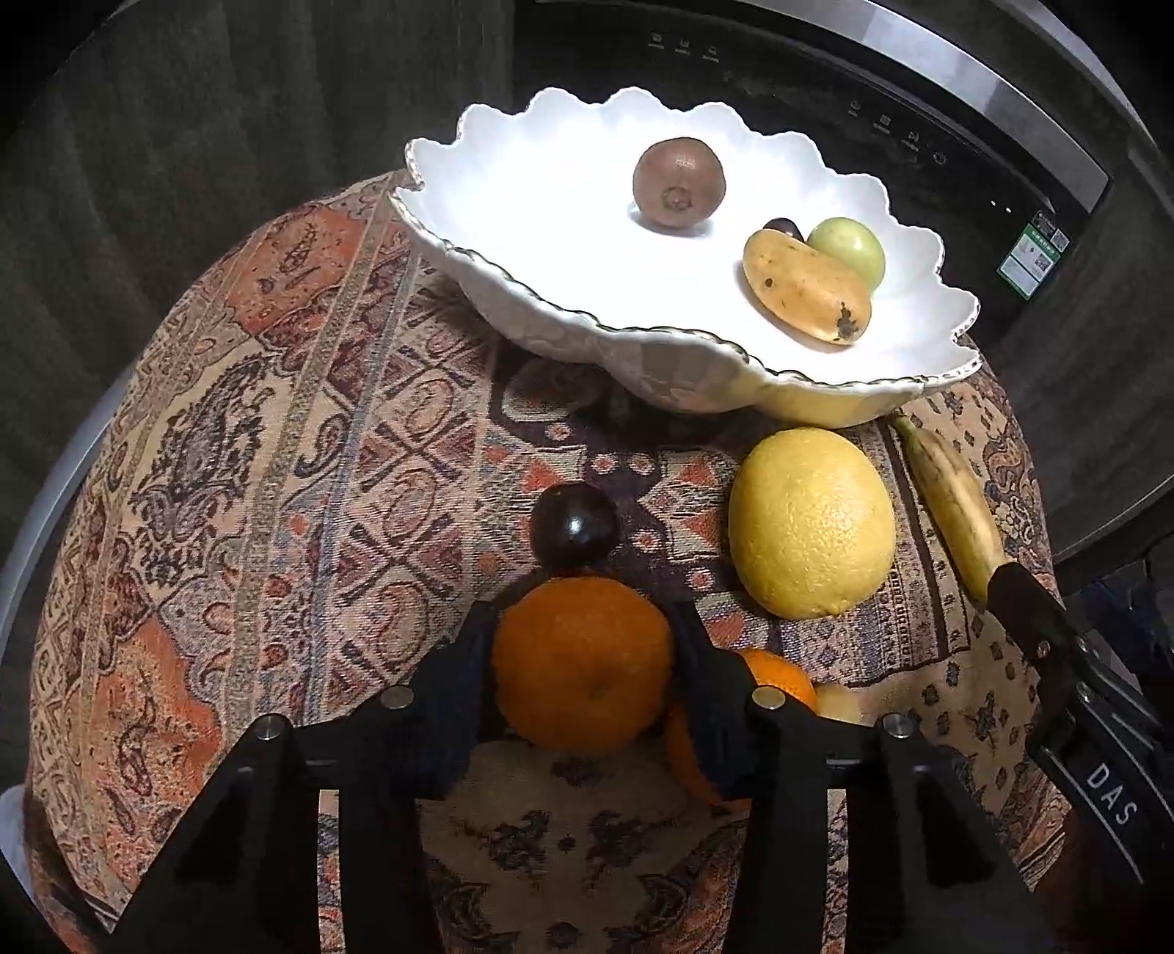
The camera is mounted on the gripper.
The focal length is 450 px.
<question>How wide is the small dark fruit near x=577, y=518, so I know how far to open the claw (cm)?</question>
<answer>Roughly 2.8 cm.</answer>
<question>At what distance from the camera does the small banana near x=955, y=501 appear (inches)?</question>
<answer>About 5.8 in from the camera.</answer>
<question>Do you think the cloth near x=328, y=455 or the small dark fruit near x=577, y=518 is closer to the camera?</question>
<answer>I'd say the small dark fruit.</answer>
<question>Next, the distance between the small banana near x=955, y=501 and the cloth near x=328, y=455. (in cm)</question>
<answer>roughly 26.3 cm</answer>
